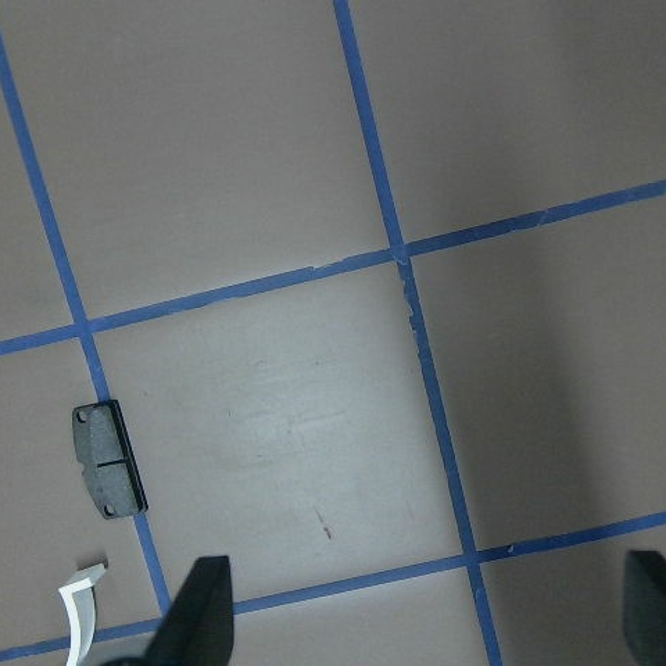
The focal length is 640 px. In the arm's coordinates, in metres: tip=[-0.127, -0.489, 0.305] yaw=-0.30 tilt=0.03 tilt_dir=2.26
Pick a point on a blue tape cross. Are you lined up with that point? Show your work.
Blue tape cross: pixel (97, 375)
Going straight down, the gripper lands at: (404, 371)
Gap right in the image ≈ -0.227 m
Gap up in the image ≈ 0.002 m
Image right, in the arm's axes = (cos(yaw), sin(yaw)) = (cos(-0.30), sin(-0.30)) = (0.955, -0.296)
Image up, in the arm's axes = (-sin(yaw), cos(yaw)) = (0.296, 0.955)
Move = gap right * image right + gap up * image up = -0.227 * (0.955, -0.296) + 0.002 * (0.296, 0.955) = (-0.216, 0.069) m
Goal = tip + move = (-0.127, -0.489) + (-0.216, 0.069) = (-0.343, -0.420) m
Distance to move = sqrt((-0.216)^2 + 0.069^2) = 0.227 m
Lined up (within 0.02 m)? 0.227 >= 0.02, so no
